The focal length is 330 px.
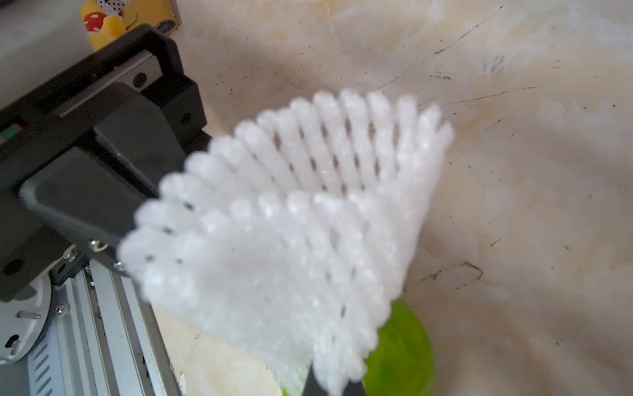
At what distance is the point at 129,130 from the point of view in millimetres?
108

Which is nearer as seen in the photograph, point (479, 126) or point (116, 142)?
point (116, 142)

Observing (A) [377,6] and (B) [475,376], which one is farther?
(A) [377,6]

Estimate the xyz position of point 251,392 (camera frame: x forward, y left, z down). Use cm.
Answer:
(21.9, 4.3, 11.9)

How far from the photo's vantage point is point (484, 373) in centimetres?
16.8

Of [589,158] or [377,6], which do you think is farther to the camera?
[377,6]

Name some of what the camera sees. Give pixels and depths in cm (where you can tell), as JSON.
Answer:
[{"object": "foam net", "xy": [293, 229]}, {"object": "custard apple", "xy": [405, 377], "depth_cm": 13.3}]

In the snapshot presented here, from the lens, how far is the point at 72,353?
0.300 m

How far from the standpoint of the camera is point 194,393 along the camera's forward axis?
237mm

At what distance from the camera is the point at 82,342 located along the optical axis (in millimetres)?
297

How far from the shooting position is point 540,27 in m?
0.224

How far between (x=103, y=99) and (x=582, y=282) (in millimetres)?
225

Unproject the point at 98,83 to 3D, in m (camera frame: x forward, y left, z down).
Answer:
(0.119, 0.078, -0.038)

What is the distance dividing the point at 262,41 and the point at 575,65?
28.2 centimetres

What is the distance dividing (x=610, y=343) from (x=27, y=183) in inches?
9.34

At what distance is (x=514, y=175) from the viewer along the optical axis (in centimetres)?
19.6

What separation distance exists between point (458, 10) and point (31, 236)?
300 mm

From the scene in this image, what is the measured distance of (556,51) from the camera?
0.213 metres
